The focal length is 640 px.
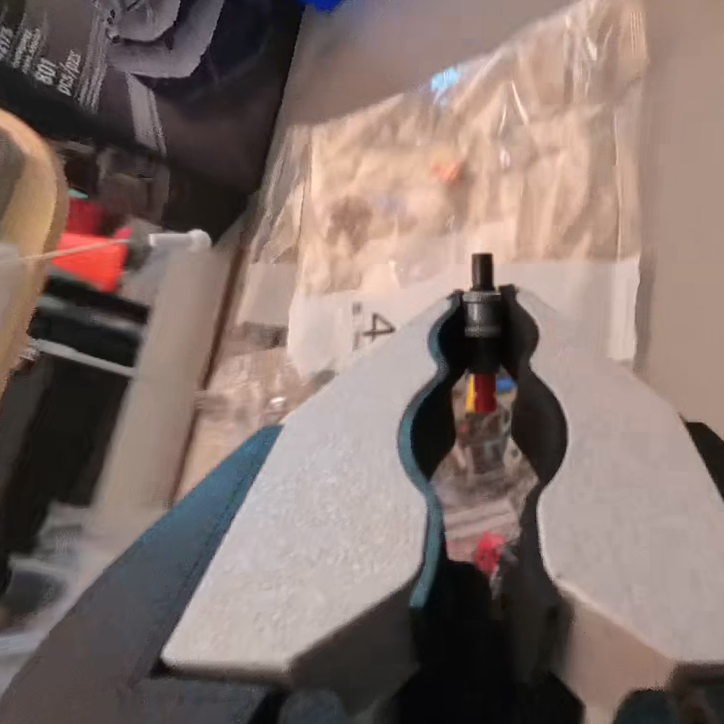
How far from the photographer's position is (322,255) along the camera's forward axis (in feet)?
1.172

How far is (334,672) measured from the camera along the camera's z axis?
0.218ft

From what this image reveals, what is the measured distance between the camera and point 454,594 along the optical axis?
0.690ft

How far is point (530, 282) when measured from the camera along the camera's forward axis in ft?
0.819

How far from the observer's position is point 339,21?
21.00 inches

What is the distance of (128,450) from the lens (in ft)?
2.028

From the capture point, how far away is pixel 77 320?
1381mm
